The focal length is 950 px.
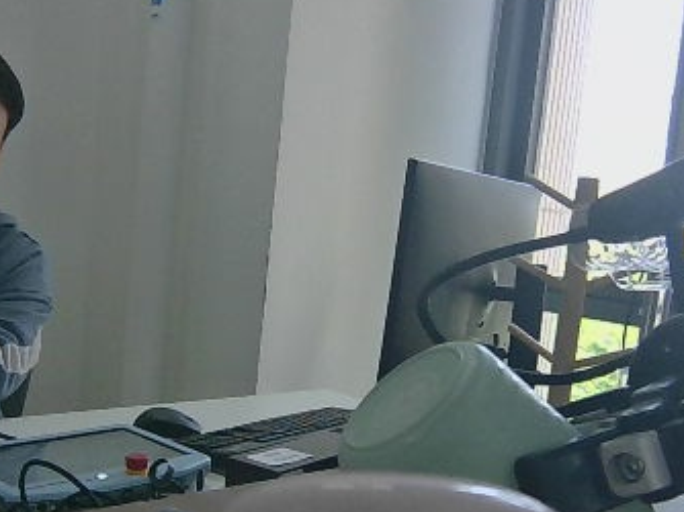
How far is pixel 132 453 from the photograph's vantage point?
119.1 centimetres

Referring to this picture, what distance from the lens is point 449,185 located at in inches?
48.29

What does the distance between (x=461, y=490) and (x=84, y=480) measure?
1.079 meters

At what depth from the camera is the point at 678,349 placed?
1.191 feet

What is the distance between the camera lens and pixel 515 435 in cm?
31.0

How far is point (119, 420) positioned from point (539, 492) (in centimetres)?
135.9

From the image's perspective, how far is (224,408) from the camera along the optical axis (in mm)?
1782

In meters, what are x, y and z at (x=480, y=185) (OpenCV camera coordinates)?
(0.185, -0.094, 1.300)

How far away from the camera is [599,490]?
0.968 ft

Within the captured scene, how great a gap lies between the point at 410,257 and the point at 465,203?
149mm

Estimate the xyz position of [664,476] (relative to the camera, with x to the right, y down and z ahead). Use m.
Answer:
(0.100, 0.068, 0.295)

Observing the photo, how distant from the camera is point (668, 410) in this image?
304mm

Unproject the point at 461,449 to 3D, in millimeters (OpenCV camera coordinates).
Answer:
(38, 62, 302)

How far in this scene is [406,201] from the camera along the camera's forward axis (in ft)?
3.811

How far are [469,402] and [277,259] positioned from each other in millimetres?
2537

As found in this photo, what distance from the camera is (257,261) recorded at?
281.7 cm
